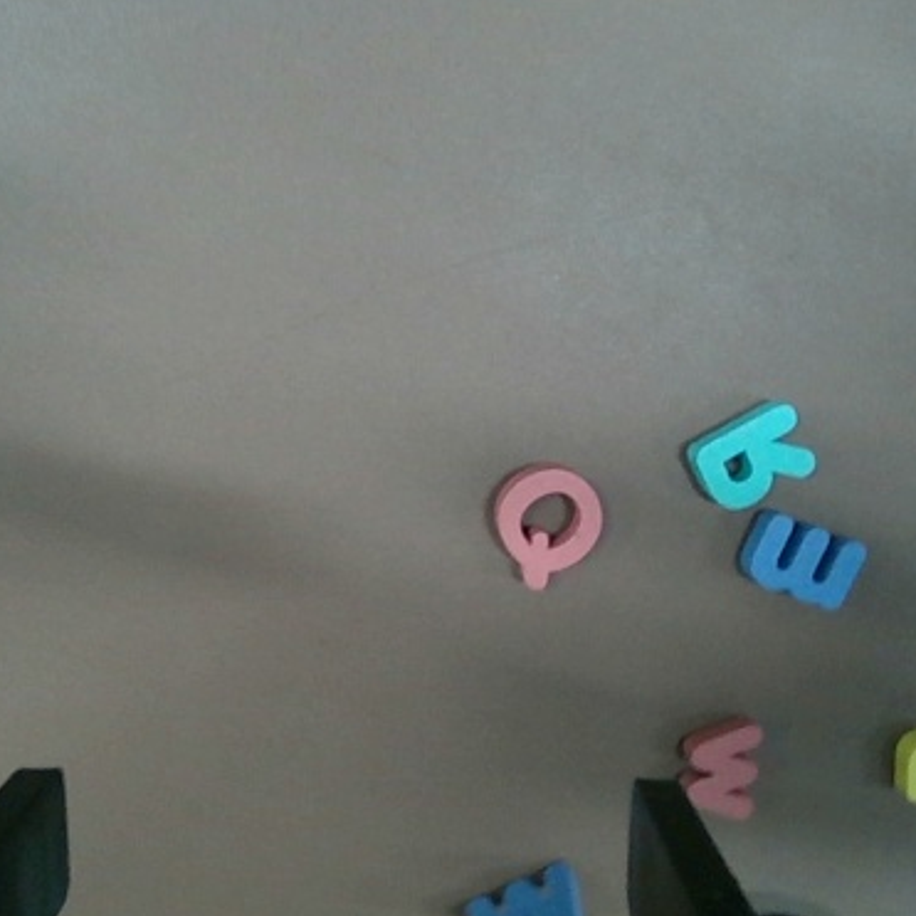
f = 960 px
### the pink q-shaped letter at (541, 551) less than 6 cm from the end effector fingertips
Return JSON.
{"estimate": false}

